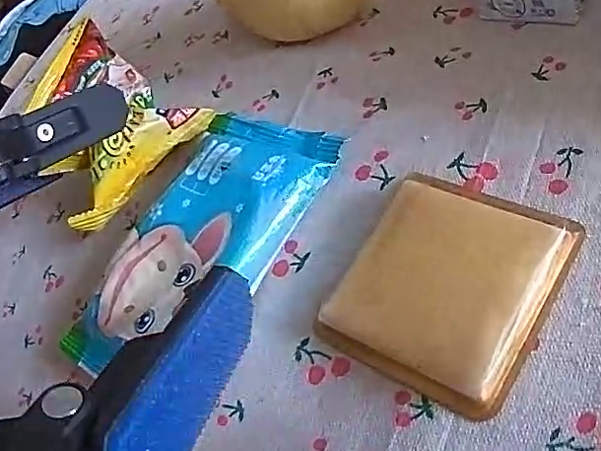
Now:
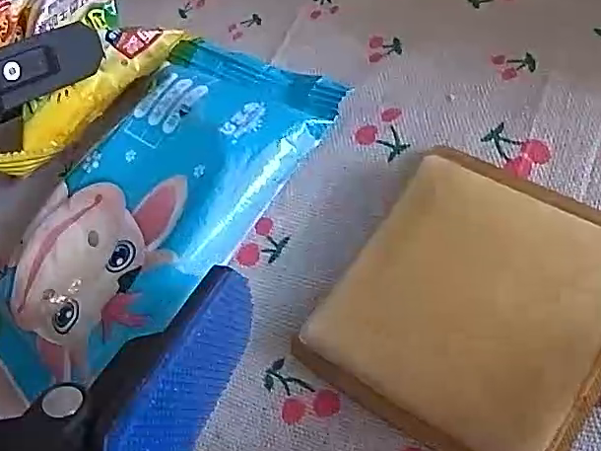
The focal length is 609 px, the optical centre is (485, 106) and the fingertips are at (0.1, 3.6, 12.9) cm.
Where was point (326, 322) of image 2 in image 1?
[337, 307]
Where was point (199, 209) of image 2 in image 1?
[241, 235]
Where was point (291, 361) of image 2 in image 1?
[314, 339]
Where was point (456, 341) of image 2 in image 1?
[428, 310]
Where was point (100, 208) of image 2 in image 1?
[165, 244]
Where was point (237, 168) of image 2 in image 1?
[267, 203]
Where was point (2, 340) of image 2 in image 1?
[88, 353]
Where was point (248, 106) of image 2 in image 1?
[272, 158]
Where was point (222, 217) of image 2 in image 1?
[257, 239]
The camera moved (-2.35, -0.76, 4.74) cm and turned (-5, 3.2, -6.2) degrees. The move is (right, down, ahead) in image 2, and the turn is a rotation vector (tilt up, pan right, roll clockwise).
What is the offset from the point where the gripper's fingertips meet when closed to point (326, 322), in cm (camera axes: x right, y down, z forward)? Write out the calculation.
In image 1: (337, 307)
Lens distortion: significant, but it mostly cancels in the depth
With the camera's turn undone = (337, 307) rotated by (5, -3.2, 6.2) degrees = (286, 234)
Parallax in y = 234 − 322 = -88 px
Pixels from centre = 234 − 106 = 128 px
Depth = (focal length × move down − pixels from centre × move ahead) ÷ parallax = (609 × (-0.76) − 128 × 4.74) ÷ (-88) = (-462.84 − 606.72) ÷ (-88) = -1069.56 ÷ (-88) = 12.2 cm
Right of the camera ≈ -3.4 cm
Down from the camera ≈ 4.6 cm
Offset = (right, down, depth) − fingertips = (-3.4, 4.6, 12.2) − (0.1, 3.6, 12.9) = (-3.5, 1.0, -0.7) cm
Would closing now pinch that exact spot? maybe
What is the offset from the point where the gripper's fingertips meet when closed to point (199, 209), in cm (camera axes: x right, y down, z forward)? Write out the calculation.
In image 1: (241, 235)
Lens distortion: significant, but it mostly cancels in the depth
With the camera's turn undone = (241, 235) rotated by (5, -3.2, 6.2) degrees = (194, 154)
Parallax in y = 154 − 209 = -55 px
Pixels from centre = 154 − 106 = 48 px
Depth = (focal length × move down − pixels from centre × move ahead) ÷ parallax = (609 × (-0.76) − 48 × 4.74) ÷ (-55) = (-462.84 − 227.52) ÷ (-55) = -690.36 ÷ (-55) = 12.6 cm
Right of the camera ≈ -6.5 cm
Down from the camera ≈ 2.3 cm
Offset = (right, down, depth) − fingertips = (-6.5, 2.3, 12.6) − (0.1, 3.6, 12.9) = (-6.6, -1.3, -0.3) cm
Would closing now pinch that exact spot? no
